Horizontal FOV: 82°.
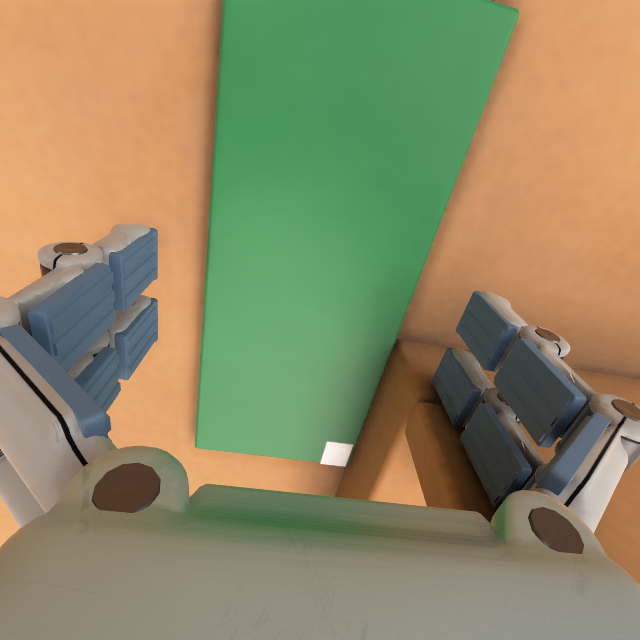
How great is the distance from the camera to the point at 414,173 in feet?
0.495

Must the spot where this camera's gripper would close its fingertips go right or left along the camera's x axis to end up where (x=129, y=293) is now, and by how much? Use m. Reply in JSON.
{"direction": "left", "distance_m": 0.056}

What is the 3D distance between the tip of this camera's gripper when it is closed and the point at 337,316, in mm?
37

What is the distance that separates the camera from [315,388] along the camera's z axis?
0.207 meters

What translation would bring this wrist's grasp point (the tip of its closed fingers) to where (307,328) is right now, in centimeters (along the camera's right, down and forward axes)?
(-0.3, 0.7, 3.8)

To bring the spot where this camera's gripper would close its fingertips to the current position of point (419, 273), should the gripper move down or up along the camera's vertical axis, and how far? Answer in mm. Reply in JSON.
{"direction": "up", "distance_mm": 20}

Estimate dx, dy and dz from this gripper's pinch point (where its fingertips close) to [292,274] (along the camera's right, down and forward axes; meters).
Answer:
(-0.010, -0.019, 0.023)

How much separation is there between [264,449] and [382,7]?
8.76 inches

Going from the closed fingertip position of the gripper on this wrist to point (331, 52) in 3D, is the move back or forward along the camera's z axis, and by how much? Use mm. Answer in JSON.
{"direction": "back", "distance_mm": 19}

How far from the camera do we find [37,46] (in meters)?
0.132

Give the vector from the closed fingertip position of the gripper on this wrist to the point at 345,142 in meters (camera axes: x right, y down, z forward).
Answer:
(0.013, -0.067, -0.005)

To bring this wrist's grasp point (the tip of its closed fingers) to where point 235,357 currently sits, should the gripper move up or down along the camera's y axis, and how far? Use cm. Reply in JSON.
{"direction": "down", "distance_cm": 2.2}

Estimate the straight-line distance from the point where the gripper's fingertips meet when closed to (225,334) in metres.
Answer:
0.060

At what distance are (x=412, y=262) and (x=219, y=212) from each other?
89 mm

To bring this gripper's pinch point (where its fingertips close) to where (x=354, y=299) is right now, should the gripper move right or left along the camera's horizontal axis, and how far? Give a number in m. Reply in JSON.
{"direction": "right", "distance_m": 0.020}

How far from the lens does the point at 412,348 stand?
0.633ft

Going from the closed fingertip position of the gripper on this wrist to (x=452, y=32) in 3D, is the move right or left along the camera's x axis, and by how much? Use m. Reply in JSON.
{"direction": "right", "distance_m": 0.049}

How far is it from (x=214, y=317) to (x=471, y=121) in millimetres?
140

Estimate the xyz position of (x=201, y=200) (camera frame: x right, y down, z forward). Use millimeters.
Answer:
(-52, -53, 161)

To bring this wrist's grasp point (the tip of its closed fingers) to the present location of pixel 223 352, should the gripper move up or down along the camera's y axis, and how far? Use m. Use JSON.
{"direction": "down", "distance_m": 0.019}
